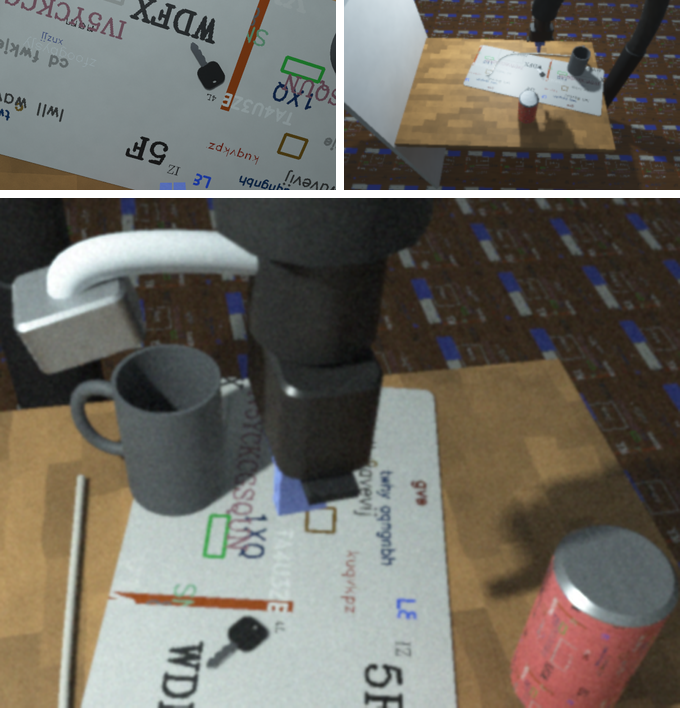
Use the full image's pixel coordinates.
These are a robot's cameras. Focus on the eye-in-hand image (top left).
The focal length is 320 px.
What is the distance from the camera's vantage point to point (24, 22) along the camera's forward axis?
273mm

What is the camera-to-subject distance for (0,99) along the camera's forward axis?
0.955ft

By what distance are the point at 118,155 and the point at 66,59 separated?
0.333ft

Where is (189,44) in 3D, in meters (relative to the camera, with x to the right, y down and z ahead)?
(0.019, -0.044, 0.278)

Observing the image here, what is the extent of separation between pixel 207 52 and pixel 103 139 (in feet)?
0.414

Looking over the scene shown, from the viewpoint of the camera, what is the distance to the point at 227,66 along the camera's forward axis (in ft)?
0.928

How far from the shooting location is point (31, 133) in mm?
300

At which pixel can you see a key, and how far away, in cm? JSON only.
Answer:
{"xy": [208, 70], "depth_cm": 28.0}

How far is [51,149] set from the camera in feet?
0.997

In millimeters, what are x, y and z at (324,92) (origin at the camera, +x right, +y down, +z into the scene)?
(144, -2, 289)

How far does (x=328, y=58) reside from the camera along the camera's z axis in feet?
0.921

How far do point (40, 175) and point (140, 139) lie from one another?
0.105 metres

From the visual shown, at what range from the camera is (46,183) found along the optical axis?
12.44 inches

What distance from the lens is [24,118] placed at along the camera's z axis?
29.6 centimetres
